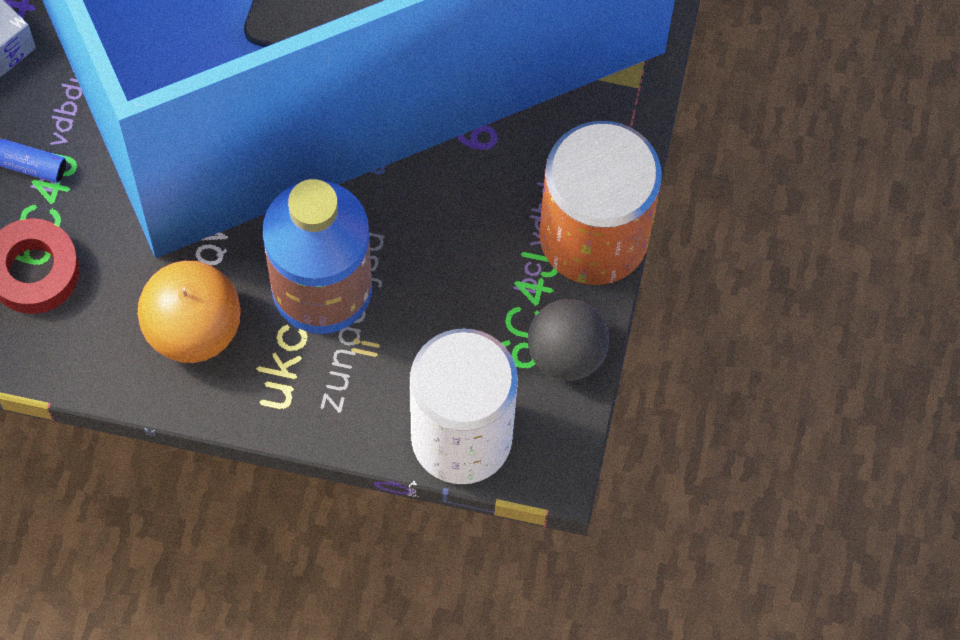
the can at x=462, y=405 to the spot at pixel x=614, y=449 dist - 0.81 m
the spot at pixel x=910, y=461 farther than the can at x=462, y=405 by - 0.80 m
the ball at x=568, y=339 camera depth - 1.68 m
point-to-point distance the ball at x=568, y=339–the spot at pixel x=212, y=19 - 0.35 m
